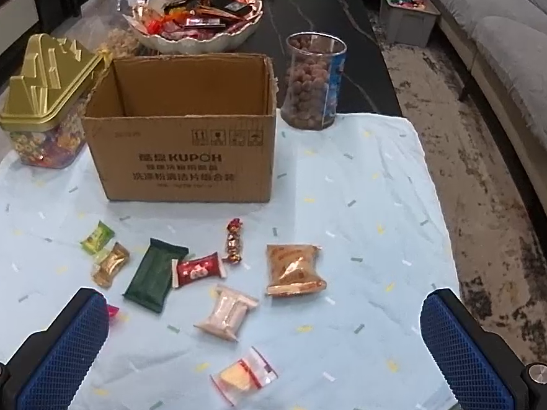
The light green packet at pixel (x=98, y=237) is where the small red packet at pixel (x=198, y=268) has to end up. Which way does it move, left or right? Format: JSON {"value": "left"}
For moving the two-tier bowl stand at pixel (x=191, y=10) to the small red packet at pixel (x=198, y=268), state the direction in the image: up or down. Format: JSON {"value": "down"}
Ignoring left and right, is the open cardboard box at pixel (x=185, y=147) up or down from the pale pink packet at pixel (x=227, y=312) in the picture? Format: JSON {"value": "up"}
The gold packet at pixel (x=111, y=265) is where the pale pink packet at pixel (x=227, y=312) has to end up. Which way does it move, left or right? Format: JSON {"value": "left"}
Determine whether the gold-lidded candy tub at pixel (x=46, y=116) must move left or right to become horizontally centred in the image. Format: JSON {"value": "right"}
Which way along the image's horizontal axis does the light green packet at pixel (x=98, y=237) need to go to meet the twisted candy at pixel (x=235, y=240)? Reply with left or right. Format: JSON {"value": "right"}
